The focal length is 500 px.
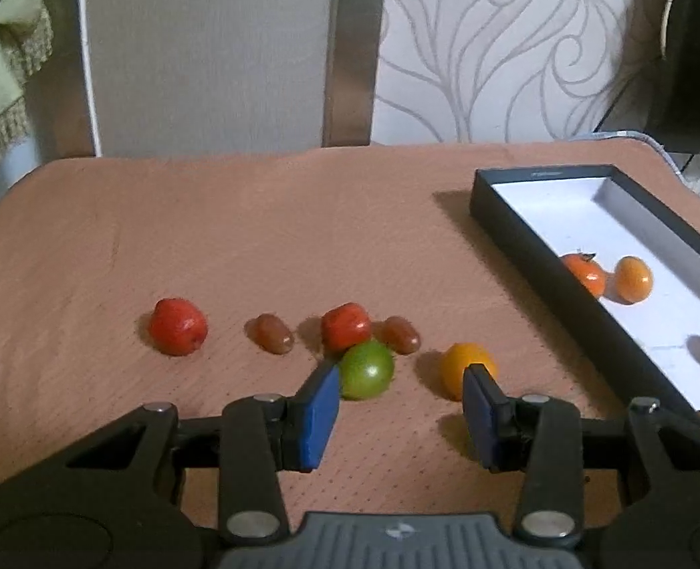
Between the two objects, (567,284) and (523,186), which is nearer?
(567,284)

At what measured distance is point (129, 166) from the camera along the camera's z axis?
1.593 feet

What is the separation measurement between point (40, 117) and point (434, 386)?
514 mm

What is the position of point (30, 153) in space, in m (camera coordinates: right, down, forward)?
(-0.413, -0.159, 0.527)

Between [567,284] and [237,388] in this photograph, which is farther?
[567,284]

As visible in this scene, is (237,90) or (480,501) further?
(237,90)

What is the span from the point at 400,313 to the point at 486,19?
1.545ft

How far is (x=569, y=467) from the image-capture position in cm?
7.3

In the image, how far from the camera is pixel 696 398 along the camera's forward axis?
0.27 m

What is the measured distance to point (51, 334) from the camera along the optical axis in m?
0.29

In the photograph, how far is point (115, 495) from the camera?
65 mm

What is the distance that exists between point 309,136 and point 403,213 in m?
0.21

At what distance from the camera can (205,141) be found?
554 mm

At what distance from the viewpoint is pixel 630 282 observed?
0.33 m

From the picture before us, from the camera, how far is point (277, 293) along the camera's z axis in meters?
0.34

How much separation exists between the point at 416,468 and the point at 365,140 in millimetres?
441

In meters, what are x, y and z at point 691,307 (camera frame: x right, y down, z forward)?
(0.282, 0.022, 0.345)
